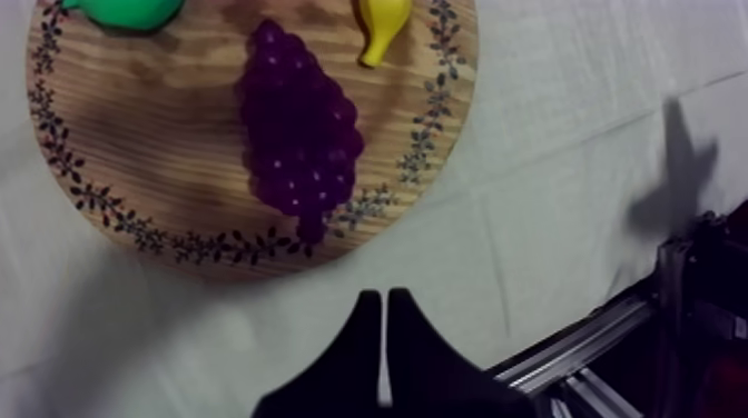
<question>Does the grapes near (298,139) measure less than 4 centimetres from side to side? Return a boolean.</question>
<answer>False</answer>
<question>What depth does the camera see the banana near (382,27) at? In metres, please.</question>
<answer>About 0.259 metres</answer>
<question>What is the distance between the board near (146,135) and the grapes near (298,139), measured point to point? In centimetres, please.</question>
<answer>About 11.7 centimetres</answer>
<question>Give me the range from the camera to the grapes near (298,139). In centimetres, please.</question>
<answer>About 23.0 centimetres</answer>
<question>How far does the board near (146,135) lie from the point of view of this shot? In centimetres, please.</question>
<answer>About 25.8 centimetres</answer>
